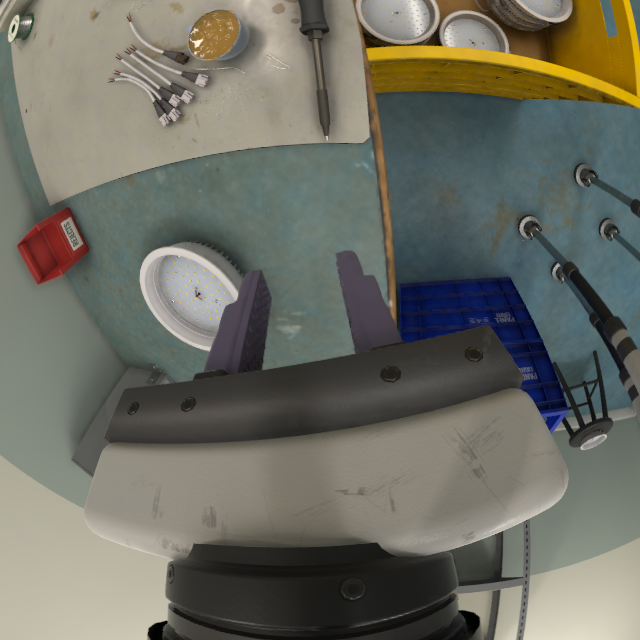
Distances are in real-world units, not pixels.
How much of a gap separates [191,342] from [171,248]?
0.520ft

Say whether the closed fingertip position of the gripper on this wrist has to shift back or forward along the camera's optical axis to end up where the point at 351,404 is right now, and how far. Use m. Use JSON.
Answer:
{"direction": "back", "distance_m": 0.094}

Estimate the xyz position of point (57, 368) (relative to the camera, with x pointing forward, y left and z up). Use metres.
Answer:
(0.426, 0.588, -0.109)

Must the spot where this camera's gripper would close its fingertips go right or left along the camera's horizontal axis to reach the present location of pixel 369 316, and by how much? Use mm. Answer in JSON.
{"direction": "right", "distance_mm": 27}

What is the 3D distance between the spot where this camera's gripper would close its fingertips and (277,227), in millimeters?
160

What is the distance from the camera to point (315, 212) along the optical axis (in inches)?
10.51

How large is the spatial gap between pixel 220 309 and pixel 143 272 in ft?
0.388

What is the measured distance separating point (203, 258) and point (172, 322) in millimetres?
156

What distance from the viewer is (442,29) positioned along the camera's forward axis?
13.10 inches

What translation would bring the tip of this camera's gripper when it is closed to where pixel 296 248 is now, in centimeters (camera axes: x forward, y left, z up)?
(14.9, 1.6, 5.4)

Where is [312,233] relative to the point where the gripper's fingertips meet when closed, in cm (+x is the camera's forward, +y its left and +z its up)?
(13.3, -0.2, 6.7)

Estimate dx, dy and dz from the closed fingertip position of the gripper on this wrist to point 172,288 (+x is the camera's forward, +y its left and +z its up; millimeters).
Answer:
(207, 199, 21)

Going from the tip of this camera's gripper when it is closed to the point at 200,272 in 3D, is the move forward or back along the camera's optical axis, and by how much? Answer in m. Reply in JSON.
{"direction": "forward", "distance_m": 0.177}

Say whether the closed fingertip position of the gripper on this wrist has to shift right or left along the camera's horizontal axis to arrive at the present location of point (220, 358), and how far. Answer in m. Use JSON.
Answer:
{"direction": "left", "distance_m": 0.026}

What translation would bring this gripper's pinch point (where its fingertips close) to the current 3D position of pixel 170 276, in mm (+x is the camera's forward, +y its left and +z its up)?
(193, 195, 36)

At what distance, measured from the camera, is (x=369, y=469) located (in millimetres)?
44

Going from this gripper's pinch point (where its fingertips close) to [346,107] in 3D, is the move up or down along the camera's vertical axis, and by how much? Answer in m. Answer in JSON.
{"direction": "up", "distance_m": 0.157}

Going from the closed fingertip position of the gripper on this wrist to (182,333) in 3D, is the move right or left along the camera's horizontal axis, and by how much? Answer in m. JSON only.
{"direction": "left", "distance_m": 0.196}

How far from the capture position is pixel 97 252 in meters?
0.369

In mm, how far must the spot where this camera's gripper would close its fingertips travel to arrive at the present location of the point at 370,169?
147
